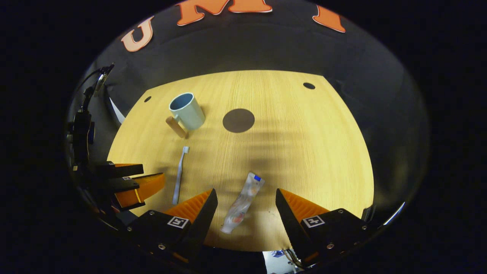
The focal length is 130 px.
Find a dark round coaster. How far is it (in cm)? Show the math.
Pixel: (239, 119)
Endpoints: (222, 120), (254, 120)
Apparent span = 254 - 222 = 32 px
Real span: about 7.8 cm
Depth = focal length * real span / apparent span = 130 * 7.8 / 32 = 31.7 cm
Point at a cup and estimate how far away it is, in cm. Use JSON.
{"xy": [185, 109], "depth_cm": 23.2}
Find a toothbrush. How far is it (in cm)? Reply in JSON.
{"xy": [187, 147], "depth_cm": 27.3}
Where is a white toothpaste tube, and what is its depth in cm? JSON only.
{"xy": [245, 202], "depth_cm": 18.8}
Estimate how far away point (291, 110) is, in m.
0.298
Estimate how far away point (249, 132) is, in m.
0.279
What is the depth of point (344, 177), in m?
0.195
